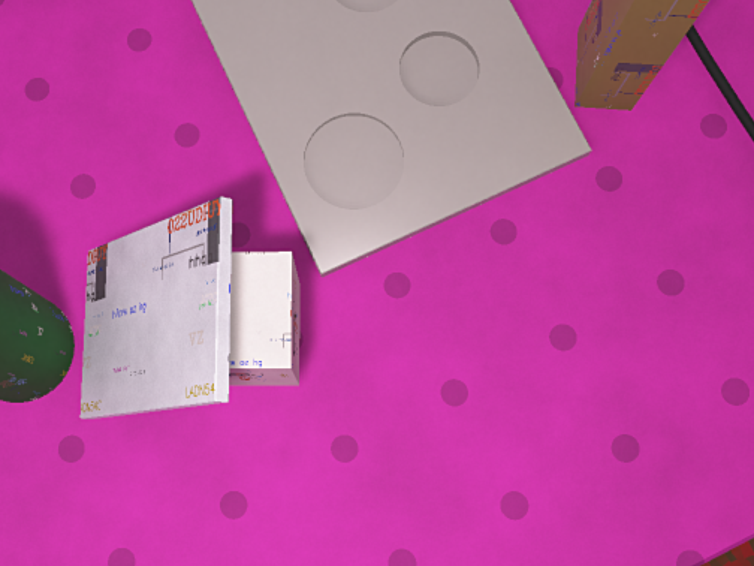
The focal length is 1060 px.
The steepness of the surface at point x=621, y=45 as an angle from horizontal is 90°.
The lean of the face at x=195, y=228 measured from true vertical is 40°.
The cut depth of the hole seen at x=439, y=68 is 0.2 in.
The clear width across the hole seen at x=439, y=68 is 1.6 in.
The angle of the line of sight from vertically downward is 12°.
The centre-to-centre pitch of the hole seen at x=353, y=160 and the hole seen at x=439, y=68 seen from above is 2.5 in.
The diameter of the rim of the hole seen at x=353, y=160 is 2.0 in.
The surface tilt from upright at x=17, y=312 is 0°.
